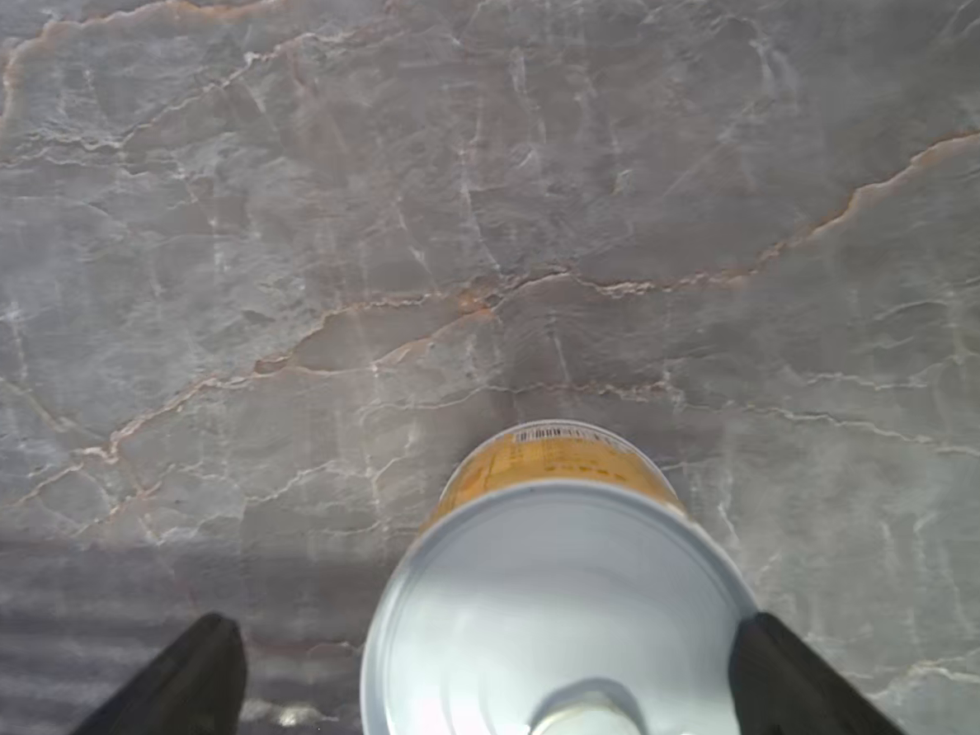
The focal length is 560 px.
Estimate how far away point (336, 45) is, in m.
0.16
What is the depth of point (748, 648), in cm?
9.1
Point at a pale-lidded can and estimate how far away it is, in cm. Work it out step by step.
Position in the image: (563, 607)
Edges: (369, 631), (735, 631)
Size in pixels = 735 − 369 = 366 px
Physical size ≈ 6.2 cm
Depth = focal length × physical size ÷ size in pixels = 560 × 6.2 ÷ 366 = 9.5 cm
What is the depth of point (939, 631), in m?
0.15
